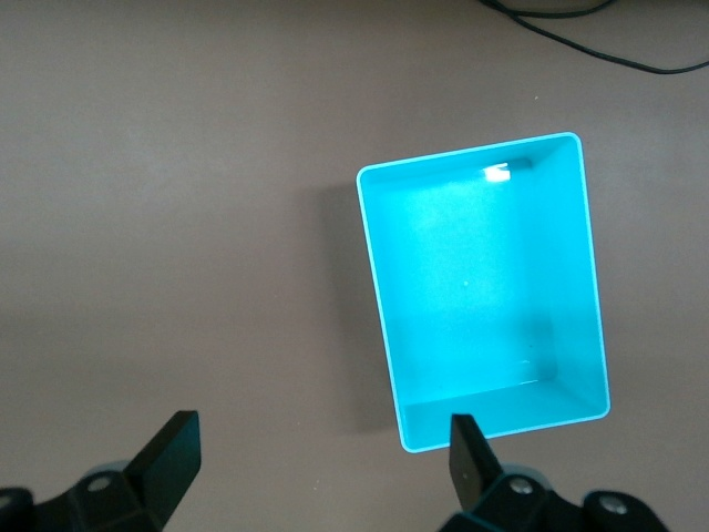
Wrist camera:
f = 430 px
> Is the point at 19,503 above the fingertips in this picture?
no
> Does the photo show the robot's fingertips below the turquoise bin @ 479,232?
yes
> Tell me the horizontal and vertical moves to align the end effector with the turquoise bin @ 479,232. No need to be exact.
right 7 in; up 2 in
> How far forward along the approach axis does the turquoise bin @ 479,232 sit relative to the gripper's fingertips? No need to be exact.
approx. 16 in
